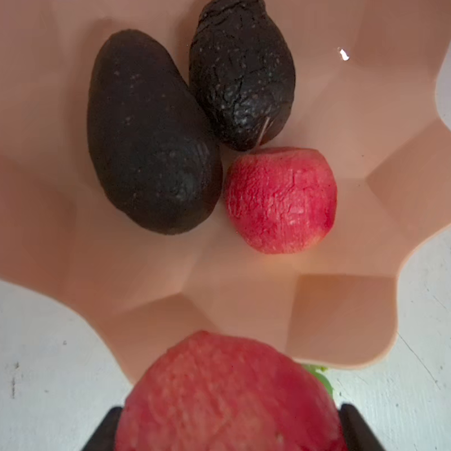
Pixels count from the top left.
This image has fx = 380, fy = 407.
Q1. A speaker who always confuses left and right asks for 'the left one' of the red apple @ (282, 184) and the avocado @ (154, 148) in this picture. Which do they actually want, the avocado or the red apple? Return JSON.
A1. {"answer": "the red apple"}

Q2. The avocado lands on which side, left or right, if the image is flipped side-to-side? Return JSON.
A2. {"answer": "right"}

